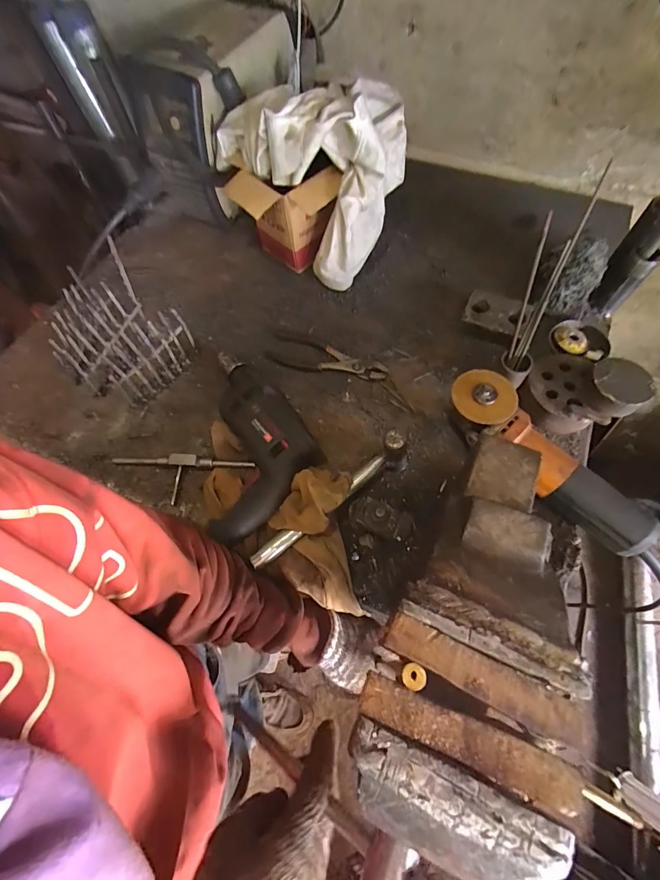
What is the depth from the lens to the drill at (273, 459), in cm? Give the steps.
Edge pixels: (244, 363), (230, 546)
Physical span across the line of sight ≈ 25.6 cm
Apparent span = √((244 − 230)² + (546 − 363)²) = 184 px
Focal length ≈ 370 px
Depth = focal length × physical span / apparent span = 370 × 25.6 / 184 = 51.5 cm
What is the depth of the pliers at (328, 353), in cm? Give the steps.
Edge pixels: (276, 338), (388, 370)
Physical span across the line of sight ≈ 19.2 cm
Apparent span = √((388 − 276)² + (370 − 338)²) = 116 px
Depth = focal length × physical span / apparent span = 370 × 19.2 / 116 = 61.2 cm
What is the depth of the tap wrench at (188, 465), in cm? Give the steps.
Edge pixels: (112, 458), (255, 466)
Physical span across the line of sight ≈ 19.8 cm
Apparent span = √((255 − 112)² + (466 − 458)²) = 143 px
Depth = focal length × physical span / apparent span = 370 × 19.8 / 143 = 51.2 cm
